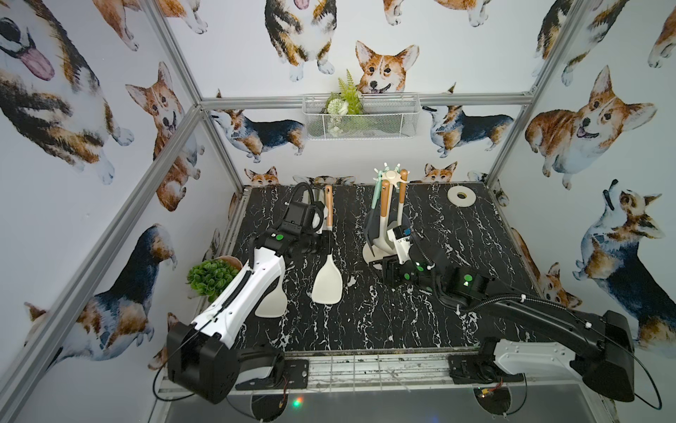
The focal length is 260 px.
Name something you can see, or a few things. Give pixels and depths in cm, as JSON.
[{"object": "white tape roll", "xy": [470, 199], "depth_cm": 118.0}, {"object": "fern and white flower", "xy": [348, 102], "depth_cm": 83.1}]
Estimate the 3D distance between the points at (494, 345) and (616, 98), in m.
0.712
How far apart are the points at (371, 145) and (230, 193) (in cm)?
67.5
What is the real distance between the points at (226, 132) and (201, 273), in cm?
57.0
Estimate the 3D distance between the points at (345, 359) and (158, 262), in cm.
60.3
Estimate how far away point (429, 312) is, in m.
0.868
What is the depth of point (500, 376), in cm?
66.2
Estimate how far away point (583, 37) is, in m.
0.768
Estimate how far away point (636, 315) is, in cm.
63.9
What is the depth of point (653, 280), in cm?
59.7
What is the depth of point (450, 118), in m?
1.029
